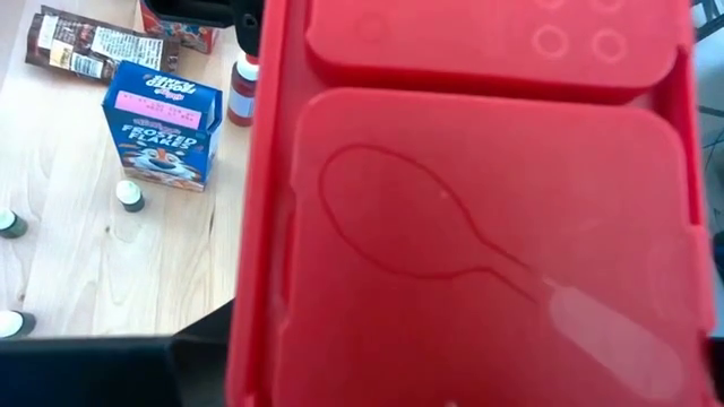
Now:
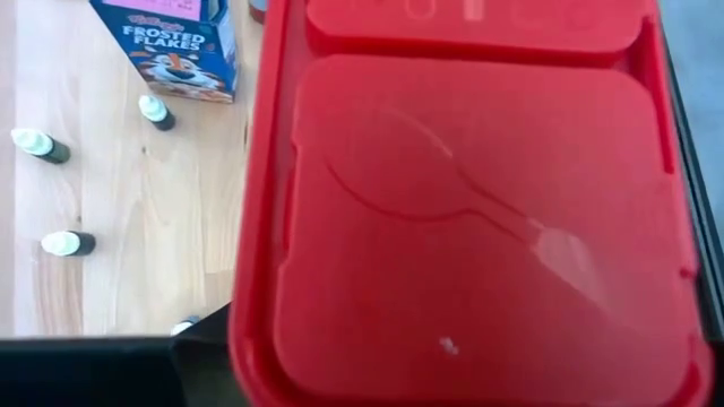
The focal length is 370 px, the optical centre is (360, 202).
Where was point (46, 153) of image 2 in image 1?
[6, 227]
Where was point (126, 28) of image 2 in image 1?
[125, 126]
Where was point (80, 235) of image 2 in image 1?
[23, 315]
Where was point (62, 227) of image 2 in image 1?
[3, 306]
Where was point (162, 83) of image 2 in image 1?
[140, 169]
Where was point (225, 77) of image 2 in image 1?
[204, 171]
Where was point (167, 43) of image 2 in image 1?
[160, 141]
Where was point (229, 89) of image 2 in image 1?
[202, 181]
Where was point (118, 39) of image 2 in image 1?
[113, 132]
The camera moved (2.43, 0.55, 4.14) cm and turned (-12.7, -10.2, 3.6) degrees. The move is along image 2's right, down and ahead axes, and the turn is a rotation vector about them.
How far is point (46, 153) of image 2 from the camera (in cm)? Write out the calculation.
In image 1: (6, 227)
Lens distortion: small
Without the rotation = (6, 227) rotated by (12.7, 10.2, -3.6) degrees = (113, 164)
Shift in x = 113 - 46 = 67 px
Pixels from centre = 113 - 360 = -247 px
Depth = (focal length × move right - pixels from centre × move ahead) / shift = (370 × 2.43 - (-247) × 4.14) / 67 = (899.1 - (-1022.58)) / 67 = 1921.68 / 67 = 28.7 cm
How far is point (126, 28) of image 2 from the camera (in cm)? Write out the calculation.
In image 1: (125, 126)
Lens distortion: small
Without the rotation = (125, 126) rotated by (12.7, 10.2, -3.6) degrees = (191, 60)
Shift in x = 191 - 126 = 65 px
Pixels from centre = 191 - 360 = -169 px
Depth = (focal length × move right - pixels from centre × move ahead) / shift = (370 × 2.43 - (-169) × 4.14) / 65 = (899.1 - (-699.66)) / 65 = 1598.76 / 65 = 24.6 cm
